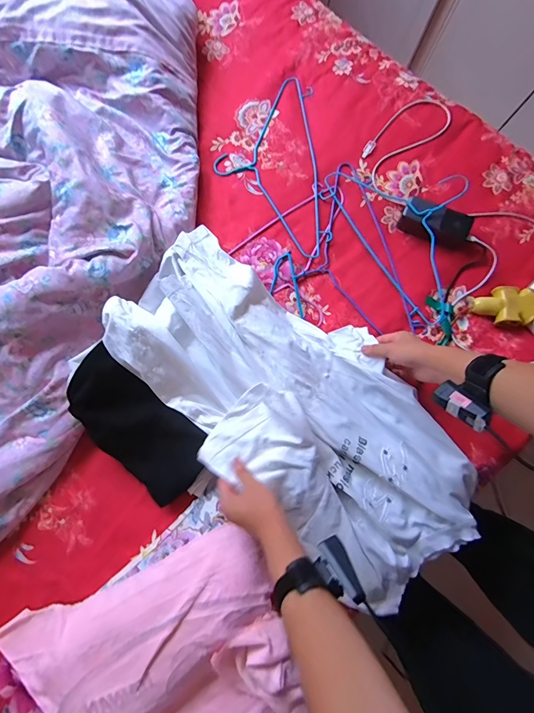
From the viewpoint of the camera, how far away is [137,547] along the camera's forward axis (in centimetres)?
61.9

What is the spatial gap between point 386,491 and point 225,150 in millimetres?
756

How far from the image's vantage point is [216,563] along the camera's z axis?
1.835ft

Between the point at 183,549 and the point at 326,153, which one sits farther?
the point at 326,153

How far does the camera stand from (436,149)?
70.9cm

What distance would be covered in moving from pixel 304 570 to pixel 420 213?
63.9 centimetres

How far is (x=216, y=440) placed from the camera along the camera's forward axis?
0.576m

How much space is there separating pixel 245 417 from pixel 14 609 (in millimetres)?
511

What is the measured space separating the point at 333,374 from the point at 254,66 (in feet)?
2.352

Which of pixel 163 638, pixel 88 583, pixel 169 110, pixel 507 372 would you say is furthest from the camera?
pixel 169 110

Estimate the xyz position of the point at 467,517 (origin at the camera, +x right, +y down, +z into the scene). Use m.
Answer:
(0.324, 0.259, 0.592)

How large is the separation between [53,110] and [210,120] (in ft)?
1.016

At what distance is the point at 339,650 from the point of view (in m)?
0.356

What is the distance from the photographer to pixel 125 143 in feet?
2.252

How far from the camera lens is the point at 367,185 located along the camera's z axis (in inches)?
28.50

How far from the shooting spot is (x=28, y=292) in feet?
1.759

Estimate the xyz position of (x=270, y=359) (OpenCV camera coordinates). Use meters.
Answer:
(0.005, 0.003, 0.618)

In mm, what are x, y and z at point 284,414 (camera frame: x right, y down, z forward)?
(27, 92, 568)

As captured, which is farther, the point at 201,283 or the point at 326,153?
the point at 326,153

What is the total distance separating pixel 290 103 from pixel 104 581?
1017 millimetres

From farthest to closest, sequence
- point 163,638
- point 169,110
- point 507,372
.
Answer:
point 169,110, point 163,638, point 507,372

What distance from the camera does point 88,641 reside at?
563 mm
